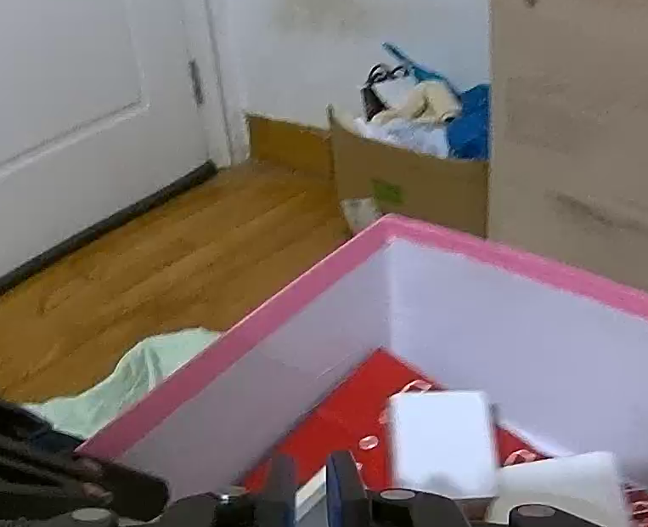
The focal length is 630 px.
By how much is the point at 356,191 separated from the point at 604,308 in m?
0.807

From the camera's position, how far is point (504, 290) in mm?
304

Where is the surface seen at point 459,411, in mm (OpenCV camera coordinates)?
(66, 71, 296)

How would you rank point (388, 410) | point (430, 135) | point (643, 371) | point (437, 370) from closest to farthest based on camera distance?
point (643, 371)
point (388, 410)
point (437, 370)
point (430, 135)

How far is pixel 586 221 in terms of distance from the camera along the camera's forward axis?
0.640 meters

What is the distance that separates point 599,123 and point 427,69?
61.4 cm

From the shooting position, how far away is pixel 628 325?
26.3 cm

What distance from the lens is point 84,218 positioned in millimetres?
1334

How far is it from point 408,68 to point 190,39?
586mm

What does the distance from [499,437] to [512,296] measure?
0.251 ft

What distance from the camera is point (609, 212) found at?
614 mm

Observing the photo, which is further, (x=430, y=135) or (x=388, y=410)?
(x=430, y=135)

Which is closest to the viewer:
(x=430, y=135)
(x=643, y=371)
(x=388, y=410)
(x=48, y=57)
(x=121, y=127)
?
(x=643, y=371)

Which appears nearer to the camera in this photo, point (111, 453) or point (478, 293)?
point (111, 453)

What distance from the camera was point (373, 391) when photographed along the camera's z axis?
1.094ft

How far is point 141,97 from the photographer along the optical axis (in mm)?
1361

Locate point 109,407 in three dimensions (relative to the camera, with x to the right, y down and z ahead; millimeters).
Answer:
(-281, 186, 785)

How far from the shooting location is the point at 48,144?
1.212m

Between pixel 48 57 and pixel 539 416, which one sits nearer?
pixel 539 416

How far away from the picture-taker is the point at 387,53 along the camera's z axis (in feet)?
3.952

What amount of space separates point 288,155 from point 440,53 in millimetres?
542

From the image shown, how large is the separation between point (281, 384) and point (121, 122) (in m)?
1.185

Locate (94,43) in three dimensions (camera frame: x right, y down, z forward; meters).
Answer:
(-0.475, -0.472, 1.221)
